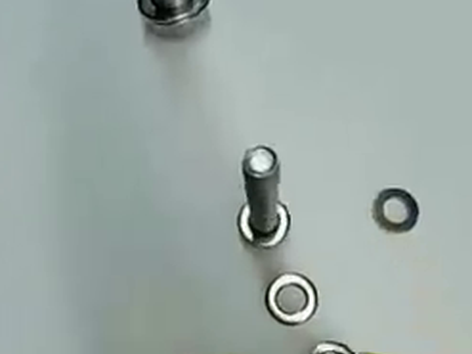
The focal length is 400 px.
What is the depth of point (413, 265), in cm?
15.3
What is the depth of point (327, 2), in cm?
20.5
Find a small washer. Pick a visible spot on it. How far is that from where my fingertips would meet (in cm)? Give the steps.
Where the fingertips would meet: pixel (316, 346), depth ≈ 12.8 cm
Small washer: pixel (291, 280), depth ≈ 14.8 cm
Forward = object depth - fingertip depth = 14.8 - 12.8 = 2.0 cm
Right of the fingertips ≈ -0.8 cm
Down from the fingertips ≈ -1.8 cm
Straight-line distance = sqrt(forward^2 + right^2 + down^2) = sqrt(2.0^2 + (-0.8)^2 + (-1.8)^2) = 2.8 cm
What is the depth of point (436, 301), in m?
0.147
